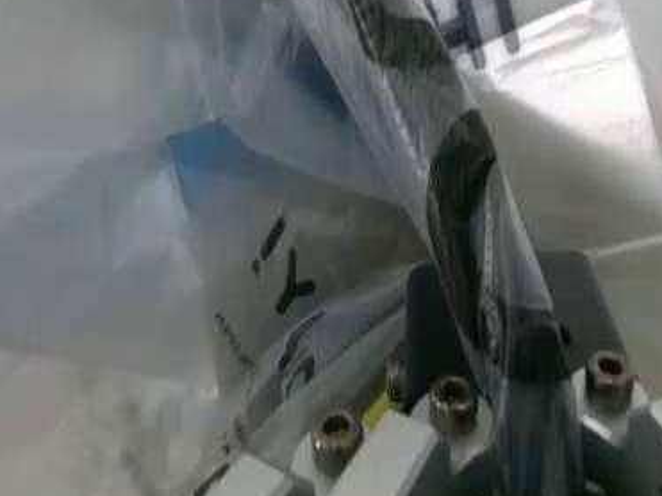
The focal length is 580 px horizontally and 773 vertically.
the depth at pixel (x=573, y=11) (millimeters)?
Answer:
246 mm.
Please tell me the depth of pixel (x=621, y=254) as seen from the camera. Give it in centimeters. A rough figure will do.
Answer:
24 cm.
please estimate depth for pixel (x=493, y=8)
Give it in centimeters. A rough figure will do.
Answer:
26 cm.
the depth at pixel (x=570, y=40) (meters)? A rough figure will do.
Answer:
0.25 m.
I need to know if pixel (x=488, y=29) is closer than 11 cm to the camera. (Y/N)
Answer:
N.
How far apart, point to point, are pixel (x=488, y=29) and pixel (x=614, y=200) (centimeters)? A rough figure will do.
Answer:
8 cm.
